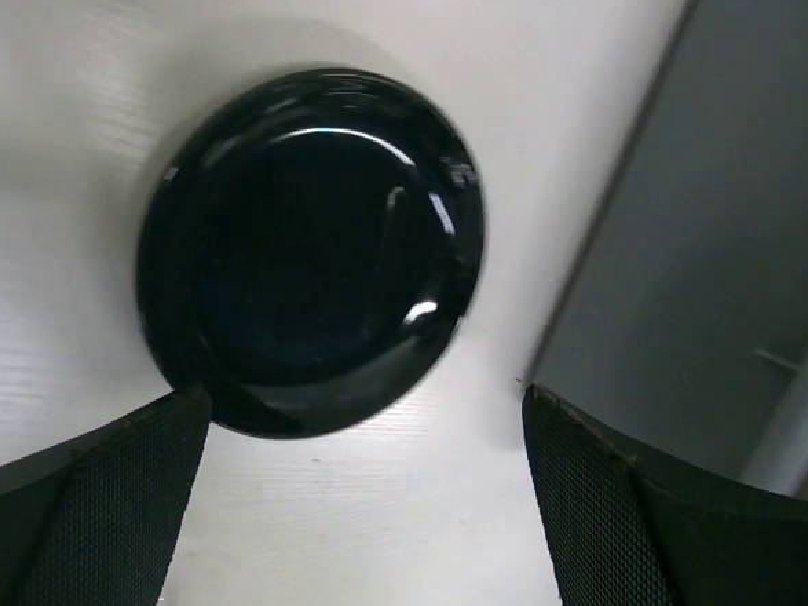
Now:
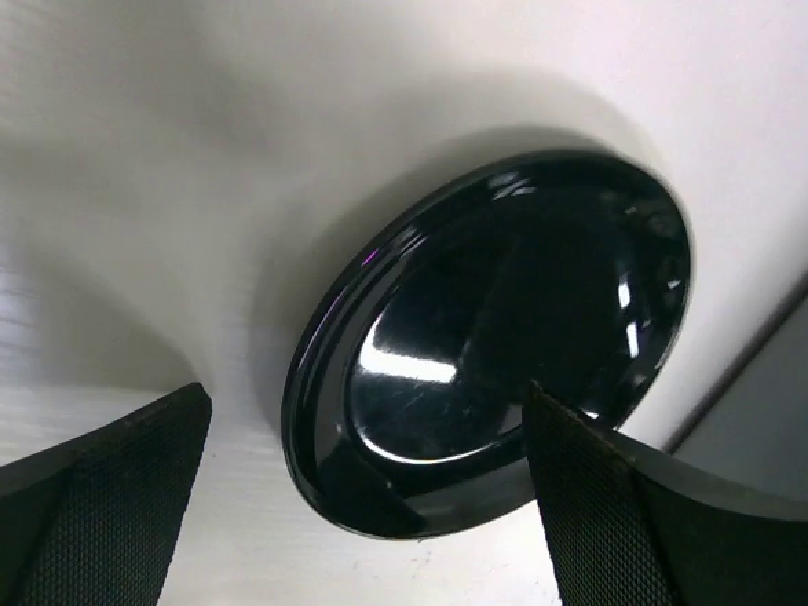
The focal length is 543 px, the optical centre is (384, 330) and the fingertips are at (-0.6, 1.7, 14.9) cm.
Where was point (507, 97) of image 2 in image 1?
[263, 37]
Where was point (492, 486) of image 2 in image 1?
[359, 381]
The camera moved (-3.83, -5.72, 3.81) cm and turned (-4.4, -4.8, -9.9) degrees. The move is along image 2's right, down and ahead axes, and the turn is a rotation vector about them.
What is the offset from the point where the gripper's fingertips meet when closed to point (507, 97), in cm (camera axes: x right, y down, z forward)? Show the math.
Match in image 1: (263, 37)
Lens distortion: small
Without the rotation = (263, 37) rotated by (4.4, 4.8, 9.9) degrees = (363, -29)
Disparity in x = 363 - 507 = -144 px
Pixels from centre = 363 - 384 = -21 px
Depth = (focal length * move right - pixels from centre * move ahead) / disparity = (543 * (-3.83) - (-21) * 3.81) / (-144) = (-2079.69 - (-80.01)) / (-144) = -1999.68 / (-144) = 13.9 cm
Right of the camera = (x - centre x) * depth / focal length = (507 - 384) * 13.9 / 543 = 3.1 cm
Down from the camera = (y - centre y) * depth / focal length = (97 - 330) * 13.9 / 543 = -6.0 cm
Offset = (right, down, depth) - fingertips = (3.1, -6.0, 13.9) - (-0.6, 1.7, 14.9) = (3.7, -7.7, -1.0) cm
Between the fingers? no
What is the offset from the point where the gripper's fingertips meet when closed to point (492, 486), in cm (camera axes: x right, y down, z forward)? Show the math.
Match in image 1: (359, 381)
Lens distortion: small
Without the rotation = (359, 381) rotated by (4.4, 4.8, 9.9) degrees = (400, 338)
Disparity in y = 338 - 486 = -148 px
Pixels from centre = 338 - 330 = 8 px
Depth = (focal length * move down - pixels from centre * move ahead) / disparity = (543 * (-5.72) - 8 * 3.81) / (-148) = (-3105.96 - 30.48) / (-148) = -3136.44 / (-148) = 21.2 cm
Right of the camera = (x - centre x) * depth / focal length = (492 - 384) * 21.2 / 543 = 4.2 cm
Down from the camera = (y - centre y) * depth / focal length = (486 - 330) * 21.2 / 543 = 6.1 cm
Offset = (right, down, depth) - fingertips = (4.2, 6.1, 21.2) - (-0.6, 1.7, 14.9) = (4.8, 4.4, 6.3) cm
Between the fingers? no
